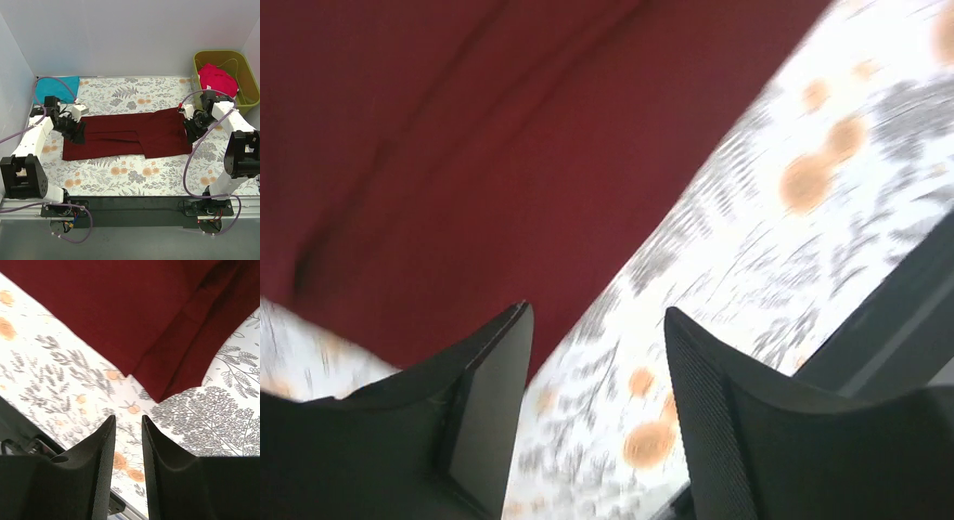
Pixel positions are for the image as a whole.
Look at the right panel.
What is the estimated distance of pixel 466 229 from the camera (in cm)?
23.4

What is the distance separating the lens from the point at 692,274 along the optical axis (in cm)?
28.1

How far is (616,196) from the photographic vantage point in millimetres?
252

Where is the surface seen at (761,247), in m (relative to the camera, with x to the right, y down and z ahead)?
(0.111, -0.011, 0.290)

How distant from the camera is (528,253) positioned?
0.247 metres

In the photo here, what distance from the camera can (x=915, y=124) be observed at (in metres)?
0.295

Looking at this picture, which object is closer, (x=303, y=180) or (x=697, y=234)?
(x=303, y=180)

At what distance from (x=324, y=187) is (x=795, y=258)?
29.2 centimetres

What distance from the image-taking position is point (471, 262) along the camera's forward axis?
0.785 ft

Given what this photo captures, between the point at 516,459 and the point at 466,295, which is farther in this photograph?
the point at 516,459

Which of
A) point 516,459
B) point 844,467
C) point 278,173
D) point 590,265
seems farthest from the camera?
point 516,459

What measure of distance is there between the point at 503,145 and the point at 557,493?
0.791 ft

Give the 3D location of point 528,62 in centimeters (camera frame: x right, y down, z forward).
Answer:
(-3.6, -10.3, 21.7)

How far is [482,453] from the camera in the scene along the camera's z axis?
0.093m

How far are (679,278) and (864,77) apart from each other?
178 mm

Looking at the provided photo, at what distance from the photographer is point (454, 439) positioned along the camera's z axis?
2.98 inches

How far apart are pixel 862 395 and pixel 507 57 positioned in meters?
0.376

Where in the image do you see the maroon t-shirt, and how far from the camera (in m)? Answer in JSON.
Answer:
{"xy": [476, 141], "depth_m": 0.223}
